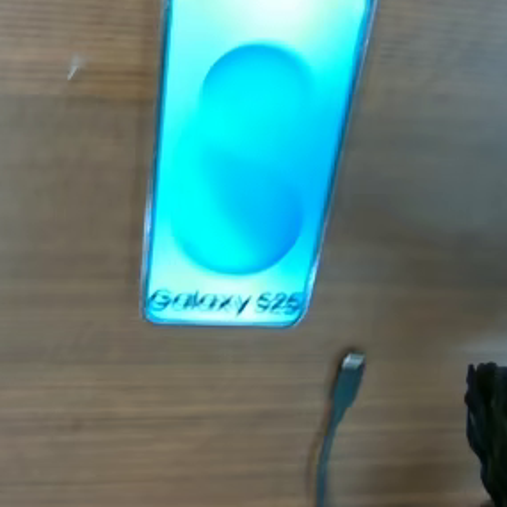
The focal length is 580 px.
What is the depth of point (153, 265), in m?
0.229
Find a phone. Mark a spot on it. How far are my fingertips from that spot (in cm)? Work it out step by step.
Where the fingertips would meet: at (205, 392), depth ≈ 9.5 cm
Phone: at (267, 20), depth ≈ 19.5 cm
Forward = object depth - fingertip depth = 19.5 - 9.5 = 10.0 cm
Right of the fingertips ≈ 2.0 cm
Down from the fingertips ≈ -9.1 cm
Straight-line distance = sqrt(forward^2 + right^2 + down^2) = sqrt(10.0^2 + 2.0^2 + (-9.1)^2) = 13.7 cm
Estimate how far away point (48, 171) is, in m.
0.217
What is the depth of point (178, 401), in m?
0.276
